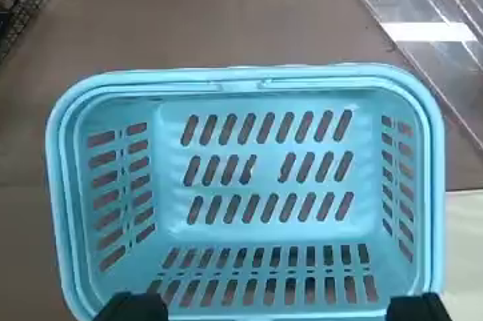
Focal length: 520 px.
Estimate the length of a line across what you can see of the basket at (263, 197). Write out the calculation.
Actual size: about 31.6 cm
Edge pixels: (54, 211), (441, 200)
Apparent size = sqrt((441 - 54)^2 + (211 - 200)^2) = 387 px
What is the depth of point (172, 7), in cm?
57.2
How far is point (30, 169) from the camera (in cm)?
60.2
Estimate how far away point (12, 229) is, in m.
0.613
